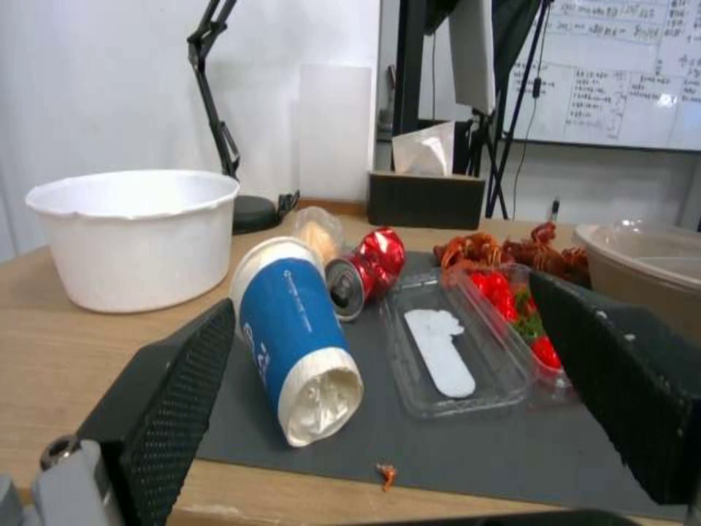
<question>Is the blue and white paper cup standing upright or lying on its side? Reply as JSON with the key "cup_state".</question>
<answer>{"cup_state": "lying on its side"}</answer>
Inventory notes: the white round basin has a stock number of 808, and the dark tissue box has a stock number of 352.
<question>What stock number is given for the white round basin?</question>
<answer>Stock number 808</answer>
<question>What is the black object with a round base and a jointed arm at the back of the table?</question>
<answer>It is a desk lamp.</answer>
<question>From where this photo was taken, how far away is the spot at (597, 144)? Reply in plain English.</question>
<answer>238.6 centimeters from the camera.</answer>
<question>So how far away from us is the blue paper cup at (296, 337) in this picture? Reply in plain English.</question>
<answer>Estimated at 24.6 centimeters.</answer>
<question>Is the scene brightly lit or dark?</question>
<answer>Brightly lit</answer>
